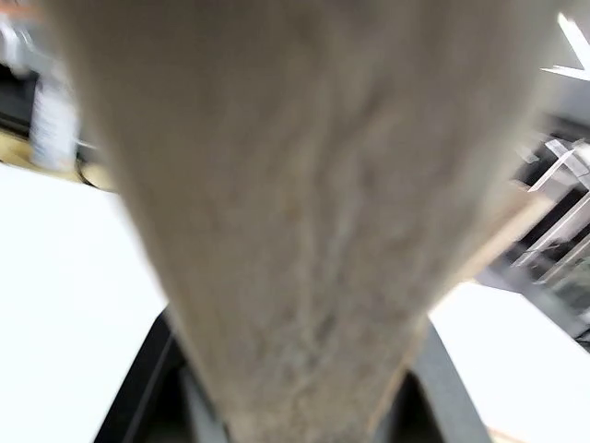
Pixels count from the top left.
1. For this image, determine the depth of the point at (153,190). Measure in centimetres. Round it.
4 cm
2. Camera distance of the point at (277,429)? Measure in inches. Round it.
3 in
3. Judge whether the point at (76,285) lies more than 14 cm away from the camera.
yes
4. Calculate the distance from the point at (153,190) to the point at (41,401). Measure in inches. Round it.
8 in
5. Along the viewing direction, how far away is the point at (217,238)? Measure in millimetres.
40 mm
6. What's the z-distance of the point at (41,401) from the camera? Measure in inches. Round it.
6 in
